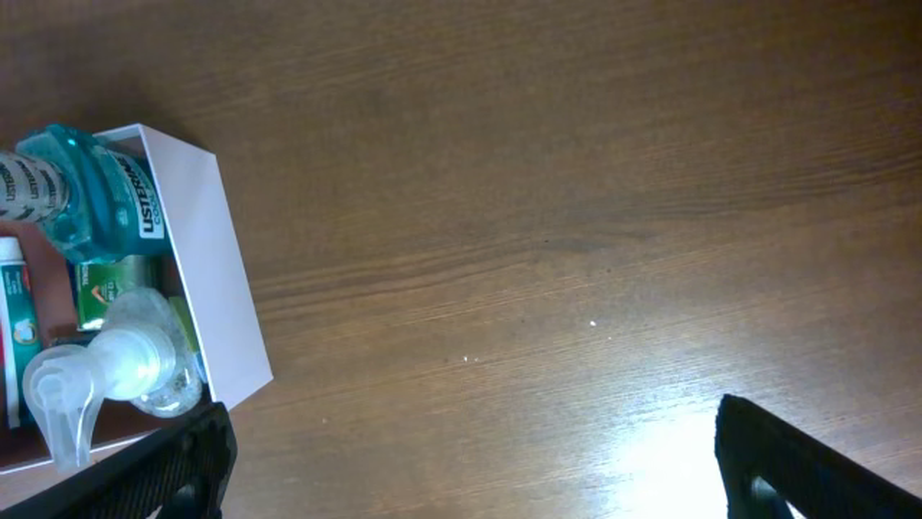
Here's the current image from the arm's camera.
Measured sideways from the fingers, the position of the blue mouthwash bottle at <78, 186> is 20.2 centimeters to the left.
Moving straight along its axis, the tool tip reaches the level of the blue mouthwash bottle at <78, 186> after 16.5 centimeters.
